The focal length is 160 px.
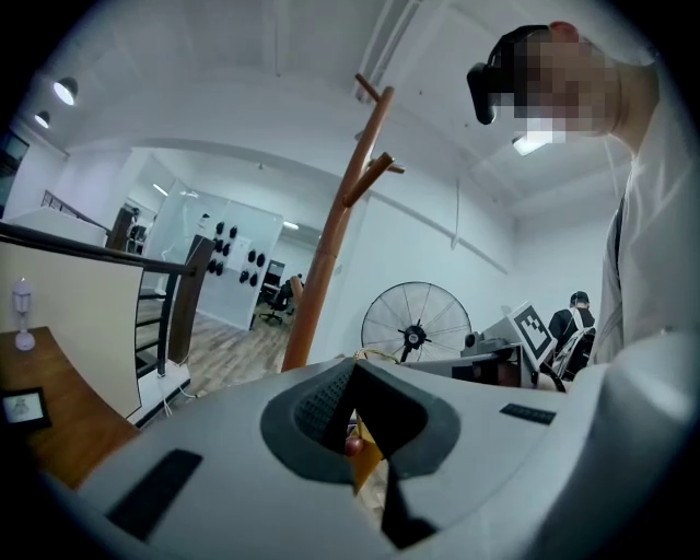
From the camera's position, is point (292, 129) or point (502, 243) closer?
point (292, 129)

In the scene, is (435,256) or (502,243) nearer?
(435,256)

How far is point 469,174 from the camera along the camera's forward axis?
5.726 feet

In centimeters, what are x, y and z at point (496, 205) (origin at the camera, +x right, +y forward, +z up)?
(217.0, 189.5, 110.0)

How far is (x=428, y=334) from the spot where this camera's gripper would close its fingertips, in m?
1.190

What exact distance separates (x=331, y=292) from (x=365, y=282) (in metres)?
0.864

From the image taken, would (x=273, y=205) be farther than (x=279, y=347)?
Yes

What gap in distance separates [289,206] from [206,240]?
7.566 ft

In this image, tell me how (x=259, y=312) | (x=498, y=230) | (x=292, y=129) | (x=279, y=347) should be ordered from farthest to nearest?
(x=259, y=312), (x=279, y=347), (x=498, y=230), (x=292, y=129)

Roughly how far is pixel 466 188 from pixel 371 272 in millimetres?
1777

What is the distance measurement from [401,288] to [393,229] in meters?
0.605

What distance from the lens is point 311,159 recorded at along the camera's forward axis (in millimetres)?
1266

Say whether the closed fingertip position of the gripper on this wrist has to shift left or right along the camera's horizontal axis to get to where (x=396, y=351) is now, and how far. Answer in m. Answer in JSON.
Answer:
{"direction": "right", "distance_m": 0.327}

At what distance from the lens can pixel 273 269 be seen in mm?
6323

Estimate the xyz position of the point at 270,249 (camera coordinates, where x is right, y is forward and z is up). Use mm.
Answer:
(-1569, 2995, 546)

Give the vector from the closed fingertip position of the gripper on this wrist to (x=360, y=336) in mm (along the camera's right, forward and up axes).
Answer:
(64, 1202, -427)

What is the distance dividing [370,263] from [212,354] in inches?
84.58

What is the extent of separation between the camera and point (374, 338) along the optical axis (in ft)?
3.855

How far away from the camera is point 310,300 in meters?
0.213

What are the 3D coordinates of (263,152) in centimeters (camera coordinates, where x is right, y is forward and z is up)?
(-79.1, 116.2, 112.4)

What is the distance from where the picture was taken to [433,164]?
5.350 ft

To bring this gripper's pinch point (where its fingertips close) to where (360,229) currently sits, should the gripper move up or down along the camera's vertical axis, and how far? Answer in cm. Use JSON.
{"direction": "up", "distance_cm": 48.2}

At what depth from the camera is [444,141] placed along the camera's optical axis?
1547mm

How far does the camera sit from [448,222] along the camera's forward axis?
160.5 centimetres

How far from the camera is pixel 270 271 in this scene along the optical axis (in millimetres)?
6289

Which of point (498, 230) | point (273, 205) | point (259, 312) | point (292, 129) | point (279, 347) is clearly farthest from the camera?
point (259, 312)

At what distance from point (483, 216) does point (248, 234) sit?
12.988 ft
